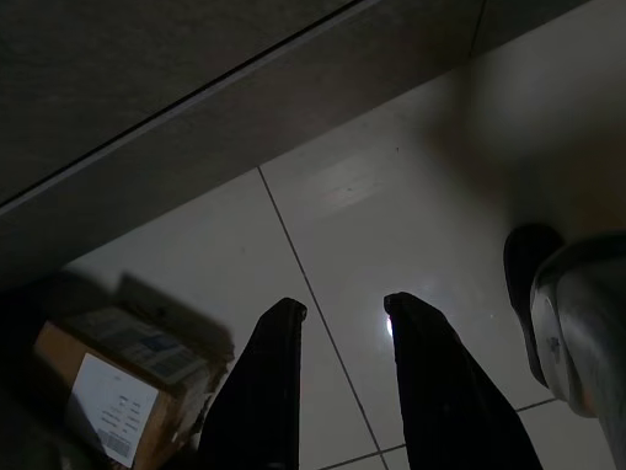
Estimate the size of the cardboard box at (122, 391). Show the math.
True size ≈ 22.3 cm
Opposite edges: (36, 345), (191, 428)
Apparent size = √((191 - 36)² + (428 - 345)²) = 176 px
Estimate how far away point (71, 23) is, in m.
0.22
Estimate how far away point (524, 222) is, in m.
0.62
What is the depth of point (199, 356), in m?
0.68
